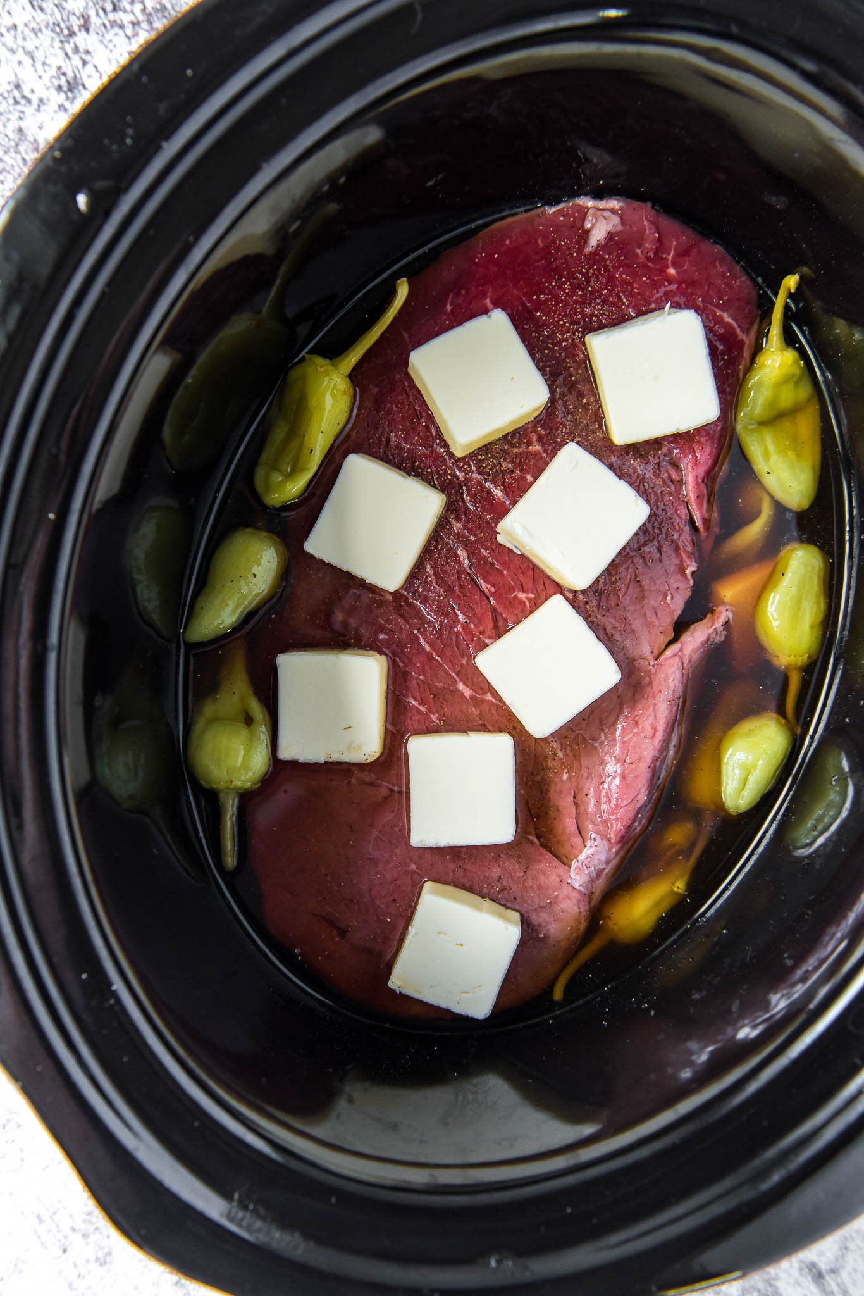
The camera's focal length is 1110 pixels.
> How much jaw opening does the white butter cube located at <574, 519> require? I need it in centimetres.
2.9
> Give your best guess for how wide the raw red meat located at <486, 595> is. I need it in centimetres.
11.2
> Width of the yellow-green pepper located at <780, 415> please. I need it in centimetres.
2.3
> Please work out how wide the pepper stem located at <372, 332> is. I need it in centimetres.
0.3
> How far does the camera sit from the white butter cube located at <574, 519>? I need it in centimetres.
28.7
